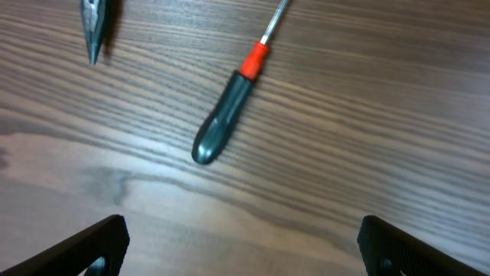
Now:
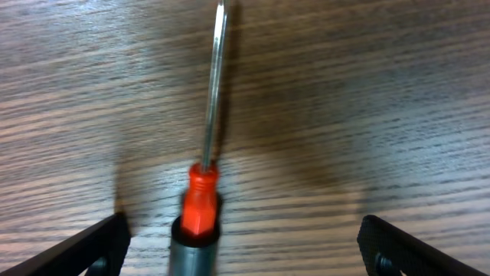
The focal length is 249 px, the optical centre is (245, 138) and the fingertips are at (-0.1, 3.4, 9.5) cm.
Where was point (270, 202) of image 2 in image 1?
[285, 84]
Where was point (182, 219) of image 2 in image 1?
[242, 65]
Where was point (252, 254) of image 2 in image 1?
[262, 115]
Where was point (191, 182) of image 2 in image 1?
[256, 45]
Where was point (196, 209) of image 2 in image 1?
[253, 61]
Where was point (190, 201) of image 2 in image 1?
[252, 55]
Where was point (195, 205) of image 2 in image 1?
[253, 58]
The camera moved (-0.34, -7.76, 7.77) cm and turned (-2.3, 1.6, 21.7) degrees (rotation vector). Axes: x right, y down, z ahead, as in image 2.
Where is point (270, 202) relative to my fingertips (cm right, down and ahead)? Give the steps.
In image 1: (285, 84)
Lens distortion: small
Without the rotation = (285, 84) rotated by (2.3, -1.6, -21.7) degrees = (254, 64)
Disparity in y = 64 - 202 = -138 px
Pixels from centre = 64 - 138 = -74 px
Depth = (focal length * move down - pixels from centre * move ahead) / disparity = (249 * (-7.76) - (-74) * 7.77) / (-138) = (-1932.24 - (-574.98)) / (-138) = -1357.26 / (-138) = 9.8 cm
Right of the camera = (x - centre x) * depth / focal length = (270 - 245) * 9.8 / 249 = 1.0 cm
Down from the camera = (y - centre y) * depth / focal length = (202 - 138) * 9.8 / 249 = 2.5 cm
From the fingertips = (right, down, depth) - fingertips = (1.0, 2.5, 9.8) - (-0.1, 3.4, 9.5) = (1.1, -0.9, 0.3) cm
Between the fingers? maybe
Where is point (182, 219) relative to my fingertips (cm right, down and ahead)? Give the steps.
In image 1: (242, 65)
Lens distortion: small
Without the rotation = (242, 65) rotated by (2.3, -1.6, -21.7) degrees = (206, 62)
Disparity in y = 62 - 219 = -157 px
Pixels from centre = 62 - 138 = -76 px
Depth = (focal length * move down - pixels from centre * move ahead) / disparity = (249 * (-7.76) - (-76) * 7.77) / (-157) = (-1932.24 - (-590.52)) / (-157) = -1341.72 / (-157) = 8.5 cm
Right of the camera = (x - centre x) * depth / focal length = (182 - 245) * 8.5 / 249 = -2.2 cm
Down from the camera = (y - centre y) * depth / focal length = (219 - 138) * 8.5 / 249 = 2.8 cm
From the fingertips = (right, down, depth) - fingertips = (-2.2, 2.8, 8.5) - (-0.1, 3.4, 9.5) = (-2.1, -0.6, -1.0) cm
Between the fingers? maybe
